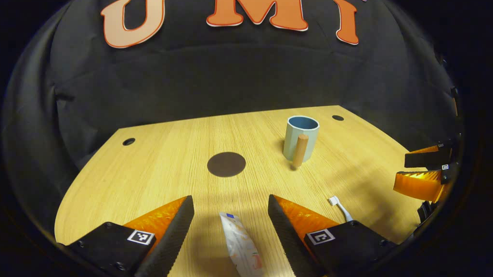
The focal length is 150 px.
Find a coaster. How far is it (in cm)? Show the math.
Location: (226, 164)
Edge pixels: (206, 164), (245, 164)
Size in pixels = 245 − 206 = 39 px
Actual size ≈ 8.2 cm
Depth = focal length × actual size / size in pixels = 150 × 8.2 / 39 = 31.5 cm
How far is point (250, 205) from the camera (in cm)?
22.3
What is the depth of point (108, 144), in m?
0.417
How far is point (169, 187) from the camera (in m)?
0.263
